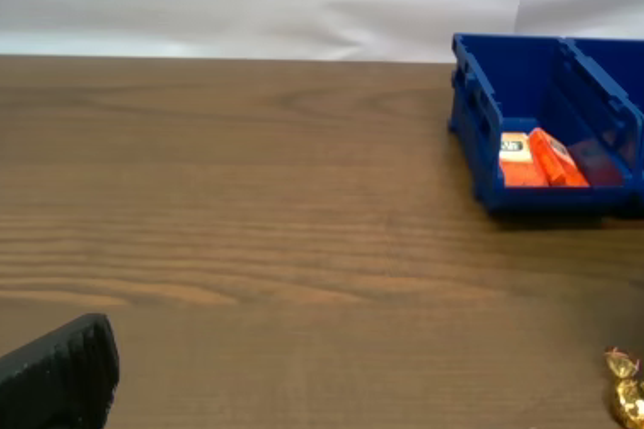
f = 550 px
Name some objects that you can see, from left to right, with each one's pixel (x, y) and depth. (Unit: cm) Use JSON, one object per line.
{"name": "dark blue object", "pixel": [500, 82], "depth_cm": 50.3}
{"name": "orange candy wrapper", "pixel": [537, 159], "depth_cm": 41.0}

